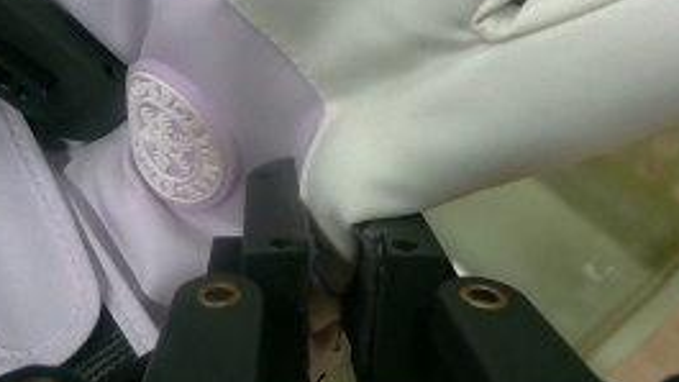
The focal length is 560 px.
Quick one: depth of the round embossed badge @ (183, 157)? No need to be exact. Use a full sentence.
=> The round embossed badge @ (183, 157) sits 0.10 metres from the camera.
